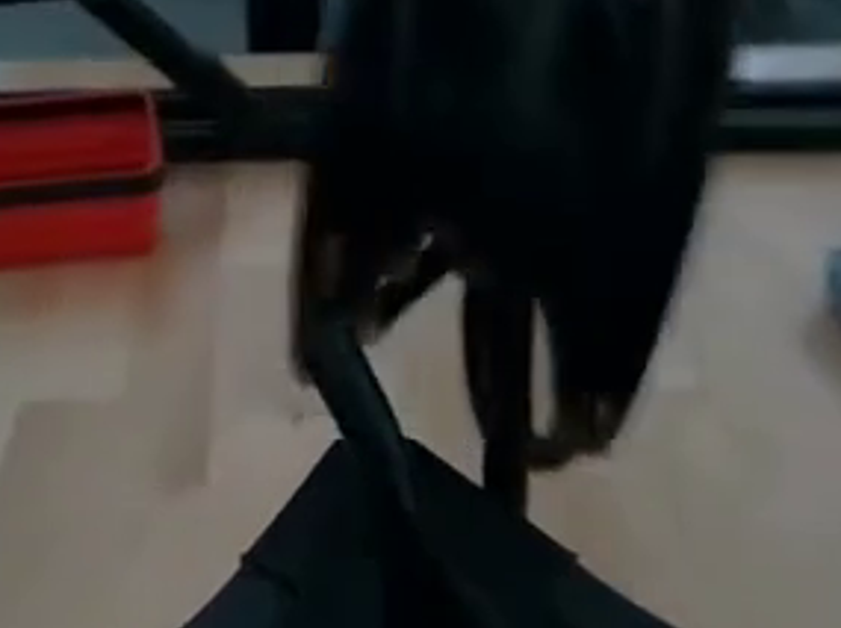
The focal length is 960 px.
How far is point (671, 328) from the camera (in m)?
0.463
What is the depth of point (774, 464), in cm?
38.7
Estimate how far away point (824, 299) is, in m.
0.482
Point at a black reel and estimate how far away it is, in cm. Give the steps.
Location: (532, 63)
Edge pixels: (330, 78), (706, 156)
Size in the image = √((706 - 330)² + (156 - 78)²) = 384 px
Actual size ≈ 3.5 cm
Distance from the camera = focal length × actual size / size in the image = 960 × 3.5 / 384 = 8.8 cm
